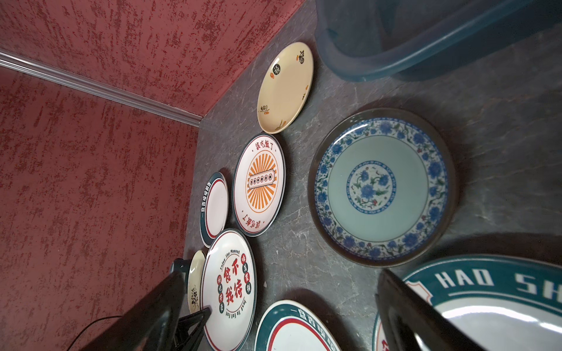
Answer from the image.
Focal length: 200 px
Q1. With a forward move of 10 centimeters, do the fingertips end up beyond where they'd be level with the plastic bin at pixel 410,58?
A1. yes

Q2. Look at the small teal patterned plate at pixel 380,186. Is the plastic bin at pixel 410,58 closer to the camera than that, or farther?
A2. closer

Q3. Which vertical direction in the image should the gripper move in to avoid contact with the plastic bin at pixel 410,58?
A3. down

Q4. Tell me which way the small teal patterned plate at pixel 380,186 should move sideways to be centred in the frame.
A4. left

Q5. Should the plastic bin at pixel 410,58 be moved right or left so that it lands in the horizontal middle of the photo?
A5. left

